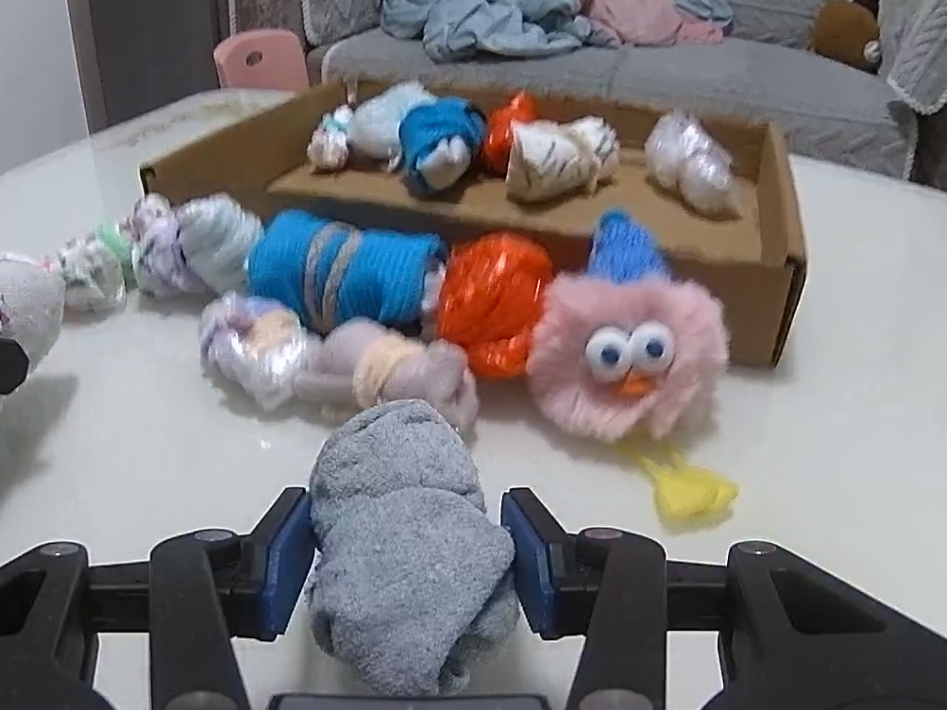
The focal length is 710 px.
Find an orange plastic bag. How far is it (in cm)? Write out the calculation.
Pixel: (498, 276)
Edges: (442, 288), (538, 318)
Size in pixels = √((538 - 442)² + (318 - 288)²) = 101 px
True size ≈ 3.6 cm
Depth = focal length · true size / size in pixels = 710 · 3.6 / 101 = 25.3 cm
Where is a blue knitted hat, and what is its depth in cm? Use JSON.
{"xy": [624, 255], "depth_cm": 23.3}
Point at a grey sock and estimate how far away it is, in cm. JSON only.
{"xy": [409, 600], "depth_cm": 11.2}
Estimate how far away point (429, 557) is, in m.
0.12
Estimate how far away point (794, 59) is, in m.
1.18
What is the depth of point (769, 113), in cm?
103.0
